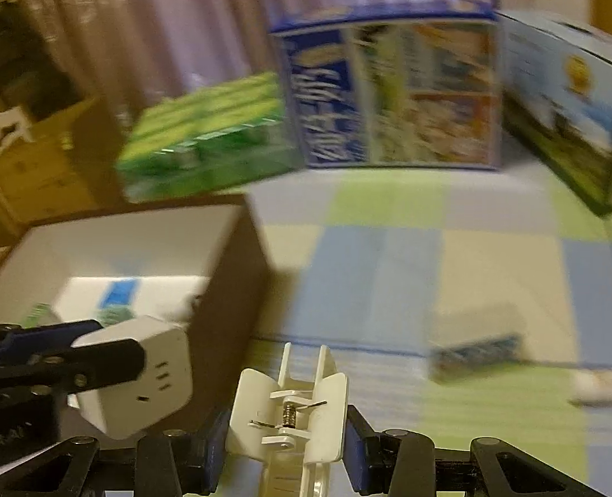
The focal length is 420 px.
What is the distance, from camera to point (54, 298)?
532 millimetres

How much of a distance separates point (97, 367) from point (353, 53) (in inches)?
18.53

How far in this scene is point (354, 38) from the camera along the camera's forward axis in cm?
46.9

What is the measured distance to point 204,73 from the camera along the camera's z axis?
158.9 cm

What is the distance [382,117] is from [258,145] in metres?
0.18

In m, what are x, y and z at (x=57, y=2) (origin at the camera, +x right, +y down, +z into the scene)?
(-1.060, -1.157, 1.387)

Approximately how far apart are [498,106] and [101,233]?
52.5 centimetres

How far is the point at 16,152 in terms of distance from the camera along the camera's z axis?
41.60 inches

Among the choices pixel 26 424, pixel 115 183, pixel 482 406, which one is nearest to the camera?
pixel 26 424

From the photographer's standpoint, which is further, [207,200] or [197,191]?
[197,191]

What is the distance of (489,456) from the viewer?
2.97 inches

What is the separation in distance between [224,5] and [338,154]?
44.98 inches

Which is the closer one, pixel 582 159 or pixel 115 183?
pixel 582 159

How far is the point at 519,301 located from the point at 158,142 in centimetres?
53.9

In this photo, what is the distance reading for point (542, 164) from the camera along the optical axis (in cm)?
54.1

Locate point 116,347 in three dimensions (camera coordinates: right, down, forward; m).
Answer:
(-0.076, 0.038, 0.153)

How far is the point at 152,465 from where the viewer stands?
0.07 metres

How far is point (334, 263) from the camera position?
471 millimetres

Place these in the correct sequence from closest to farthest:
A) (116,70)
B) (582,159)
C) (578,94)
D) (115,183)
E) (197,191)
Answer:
1. (578,94)
2. (582,159)
3. (197,191)
4. (115,183)
5. (116,70)

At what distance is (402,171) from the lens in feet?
1.91

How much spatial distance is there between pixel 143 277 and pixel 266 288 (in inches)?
7.35

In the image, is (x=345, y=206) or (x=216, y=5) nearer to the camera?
(x=345, y=206)

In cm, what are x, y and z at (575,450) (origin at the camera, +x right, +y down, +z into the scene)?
(22.2, 15.1, 25.7)
